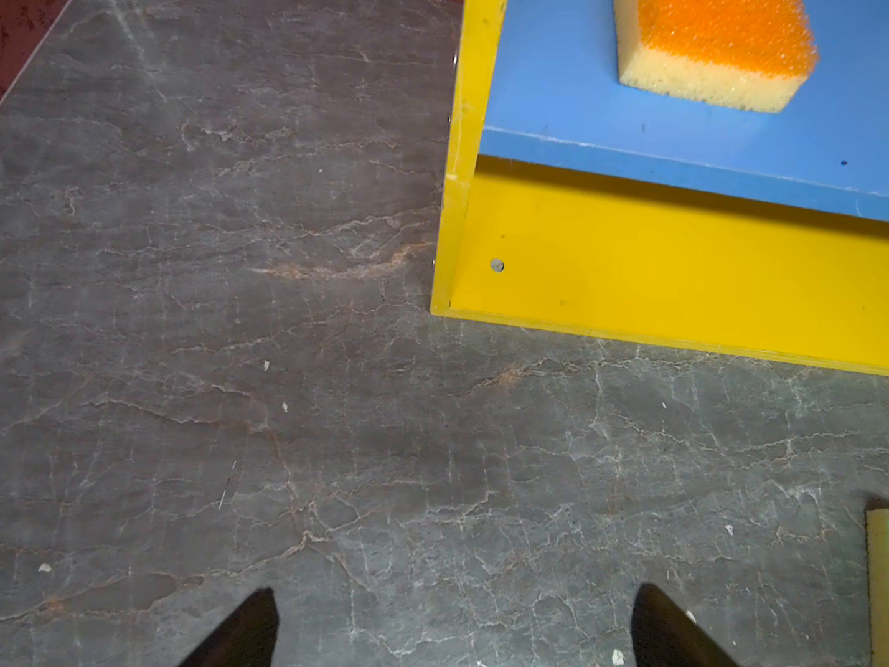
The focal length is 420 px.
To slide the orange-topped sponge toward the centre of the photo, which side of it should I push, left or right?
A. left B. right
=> B
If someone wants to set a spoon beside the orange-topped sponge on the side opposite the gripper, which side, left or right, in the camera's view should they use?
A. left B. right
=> B
